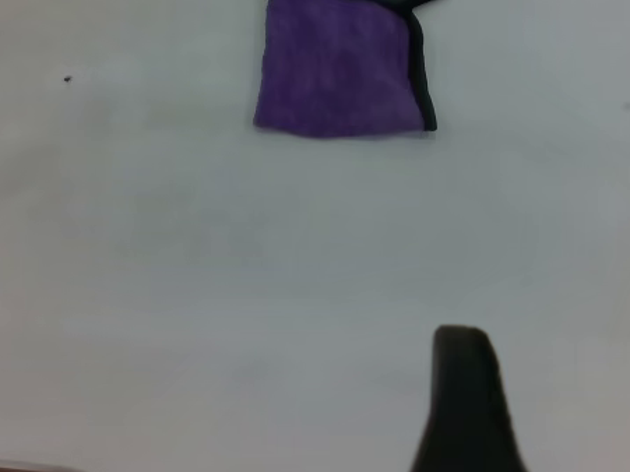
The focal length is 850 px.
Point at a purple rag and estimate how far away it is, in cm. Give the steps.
Pixel: (344, 69)
Opposite edges: (265, 56), (423, 57)
Size in pixels = sqrt((423 - 265)^2 + (57 - 56)^2) = 158 px
Real size: about 10.6 cm
Distance from the camera = focal length * real size / size in pixels = 850 * 10.6 / 158 = 57.0 cm
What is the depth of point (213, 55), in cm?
57.8
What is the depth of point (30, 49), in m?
0.579
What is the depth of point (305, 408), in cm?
45.9
